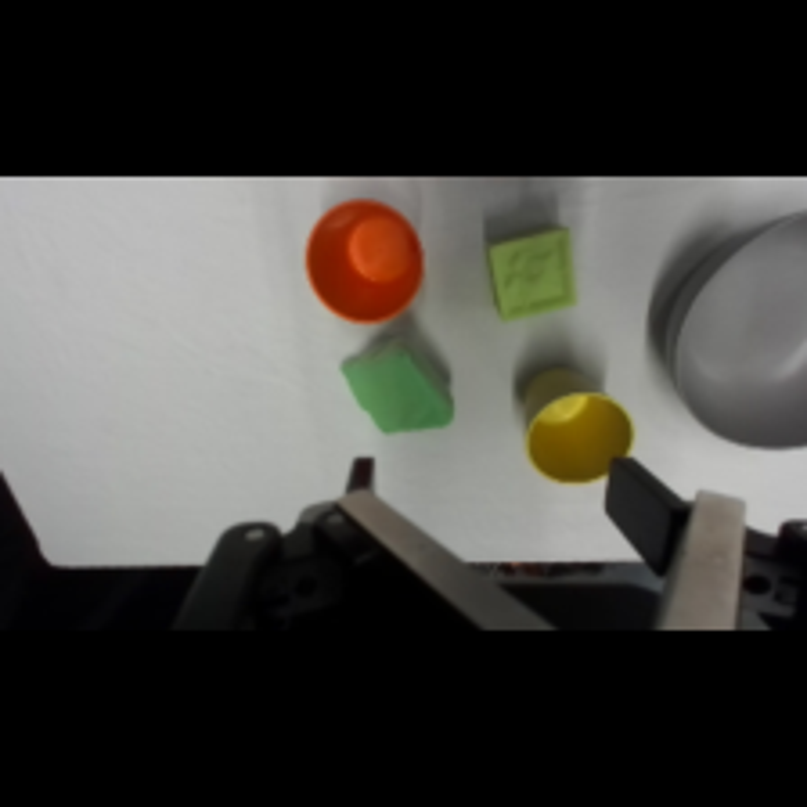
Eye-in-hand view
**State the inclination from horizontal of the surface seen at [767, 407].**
Around 62°

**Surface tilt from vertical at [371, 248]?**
Around 89°

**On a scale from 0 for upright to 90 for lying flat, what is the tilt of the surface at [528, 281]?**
Around 89°

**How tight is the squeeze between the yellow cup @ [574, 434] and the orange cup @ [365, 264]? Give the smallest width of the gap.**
Around 12 centimeters

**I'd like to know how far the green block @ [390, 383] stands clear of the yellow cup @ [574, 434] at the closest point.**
Around 6 centimeters

